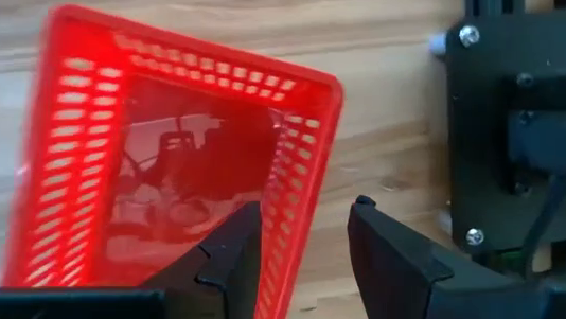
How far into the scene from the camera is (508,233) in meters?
0.20

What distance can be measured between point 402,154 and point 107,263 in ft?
0.62

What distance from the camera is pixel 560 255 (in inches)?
8.19

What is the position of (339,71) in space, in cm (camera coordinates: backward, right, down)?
(-20.3, 3.3, -5.2)

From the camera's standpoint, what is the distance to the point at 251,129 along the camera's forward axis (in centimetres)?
19.4

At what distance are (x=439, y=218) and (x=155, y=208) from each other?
0.18m

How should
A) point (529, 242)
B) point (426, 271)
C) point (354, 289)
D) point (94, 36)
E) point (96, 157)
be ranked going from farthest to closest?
point (354, 289) > point (529, 242) > point (96, 157) > point (94, 36) > point (426, 271)

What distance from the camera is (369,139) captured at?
0.21 m

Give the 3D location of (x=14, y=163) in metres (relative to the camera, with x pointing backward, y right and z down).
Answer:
(-0.188, -0.151, 0.002)

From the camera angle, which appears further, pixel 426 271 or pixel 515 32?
pixel 515 32

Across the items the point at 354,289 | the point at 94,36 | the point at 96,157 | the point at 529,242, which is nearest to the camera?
the point at 94,36

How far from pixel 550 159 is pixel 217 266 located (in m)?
0.16

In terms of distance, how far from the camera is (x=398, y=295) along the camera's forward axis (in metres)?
0.07

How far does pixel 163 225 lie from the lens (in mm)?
196

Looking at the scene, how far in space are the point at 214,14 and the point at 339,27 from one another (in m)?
0.07

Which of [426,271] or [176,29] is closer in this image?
[426,271]

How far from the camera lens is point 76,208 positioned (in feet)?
0.53

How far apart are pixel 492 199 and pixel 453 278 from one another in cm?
15.5

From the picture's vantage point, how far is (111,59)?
15.6 cm

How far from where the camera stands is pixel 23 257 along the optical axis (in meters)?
0.13

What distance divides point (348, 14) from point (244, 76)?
0.08 m

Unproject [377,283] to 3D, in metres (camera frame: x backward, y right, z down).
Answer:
(-0.083, 0.023, 0.030)
